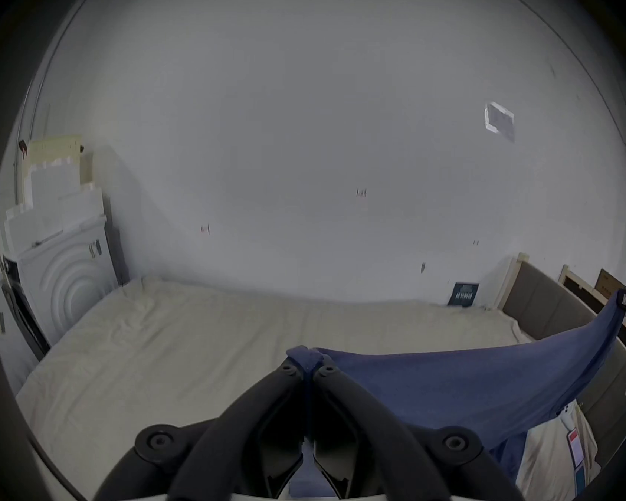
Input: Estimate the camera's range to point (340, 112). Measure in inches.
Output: Somewhere near 26.5 inches.
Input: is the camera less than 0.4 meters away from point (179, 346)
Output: Nope
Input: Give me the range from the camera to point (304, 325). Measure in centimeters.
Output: 70.8 centimeters from the camera.
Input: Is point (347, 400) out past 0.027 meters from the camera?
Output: Yep
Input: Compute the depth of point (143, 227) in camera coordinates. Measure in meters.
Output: The depth is 0.853 meters.
